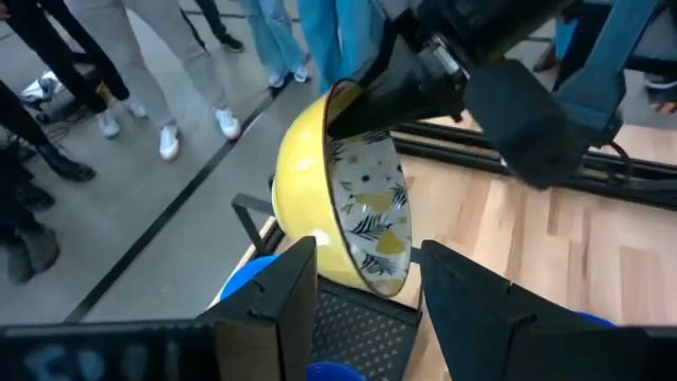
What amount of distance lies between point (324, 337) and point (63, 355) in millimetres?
424

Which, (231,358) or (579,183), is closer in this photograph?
(231,358)

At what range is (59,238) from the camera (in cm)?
173.8

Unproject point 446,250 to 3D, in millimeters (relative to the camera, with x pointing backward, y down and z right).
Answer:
(-96, 16, 29)

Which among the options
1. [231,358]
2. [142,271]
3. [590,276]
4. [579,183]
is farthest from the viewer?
[142,271]

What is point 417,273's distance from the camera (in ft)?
1.531

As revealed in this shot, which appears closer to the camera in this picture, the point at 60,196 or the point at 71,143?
the point at 60,196

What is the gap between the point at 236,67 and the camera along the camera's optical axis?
2.651m

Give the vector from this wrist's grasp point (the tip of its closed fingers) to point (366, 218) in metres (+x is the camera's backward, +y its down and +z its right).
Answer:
(-0.130, -0.002, 0.007)

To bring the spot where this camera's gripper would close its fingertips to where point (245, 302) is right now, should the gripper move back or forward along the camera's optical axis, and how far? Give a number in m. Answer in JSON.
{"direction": "back", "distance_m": 0.044}

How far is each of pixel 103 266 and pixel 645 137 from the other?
1.970 metres

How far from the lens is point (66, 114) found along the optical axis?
2457 millimetres

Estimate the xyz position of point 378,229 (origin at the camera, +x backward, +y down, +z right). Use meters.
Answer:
(-0.236, 0.024, 0.025)

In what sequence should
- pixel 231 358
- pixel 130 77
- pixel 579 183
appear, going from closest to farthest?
pixel 231 358 → pixel 579 183 → pixel 130 77

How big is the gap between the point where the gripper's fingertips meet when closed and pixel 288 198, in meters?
0.066

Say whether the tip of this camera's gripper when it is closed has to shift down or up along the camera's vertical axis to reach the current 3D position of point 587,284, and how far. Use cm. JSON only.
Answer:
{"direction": "down", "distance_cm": 9.4}

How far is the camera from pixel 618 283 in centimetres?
42.3

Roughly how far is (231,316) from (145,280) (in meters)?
1.716

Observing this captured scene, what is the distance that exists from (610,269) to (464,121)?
1.104ft

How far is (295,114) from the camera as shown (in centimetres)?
217.0

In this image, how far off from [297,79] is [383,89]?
235.1 cm

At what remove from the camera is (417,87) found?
186 millimetres

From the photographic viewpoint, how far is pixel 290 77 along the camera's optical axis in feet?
8.015

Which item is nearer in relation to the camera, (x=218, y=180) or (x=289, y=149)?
(x=289, y=149)

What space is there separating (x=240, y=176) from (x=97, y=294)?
84.1cm

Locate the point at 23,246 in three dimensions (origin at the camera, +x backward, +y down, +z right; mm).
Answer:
(-1603, 247, -1504)

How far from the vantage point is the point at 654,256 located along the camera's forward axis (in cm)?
43.8
